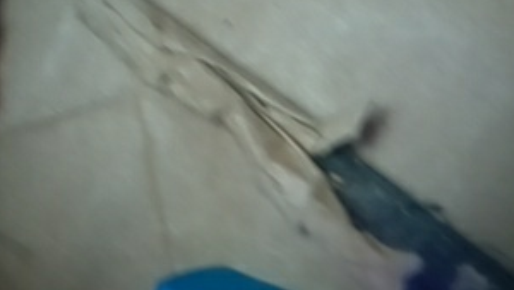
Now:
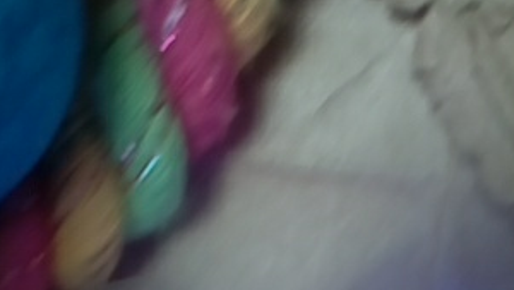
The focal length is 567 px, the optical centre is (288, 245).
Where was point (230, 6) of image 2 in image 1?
out of view
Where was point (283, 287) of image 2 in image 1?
[58, 211]
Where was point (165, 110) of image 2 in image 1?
out of view
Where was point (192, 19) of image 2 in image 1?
out of view
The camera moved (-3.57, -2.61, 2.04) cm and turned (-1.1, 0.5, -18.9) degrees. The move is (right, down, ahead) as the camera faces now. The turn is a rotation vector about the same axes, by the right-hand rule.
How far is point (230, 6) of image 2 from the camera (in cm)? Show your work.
Same point in image 1: out of view, so can't triangulate
Estimated depth ~ 6.2 cm
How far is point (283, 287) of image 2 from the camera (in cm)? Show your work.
Same point in image 1: (58, 211)
Lens distortion: small
Without the rotation = (58, 211) rotated by (1.1, -0.5, 18.9) degrees = (77, 126)
Disparity in x = 77 - 283 = -206 px
Pixels from centre = 77 - 288 = -211 px
Depth = (focal length * move right - pixels from centre * move ahead) / disparity = (567 * (-3.57) - (-211) * 2.04) / (-206) = (-2024.19 - (-430.44)) / (-206) = -1593.75 / (-206) = 7.7 cm
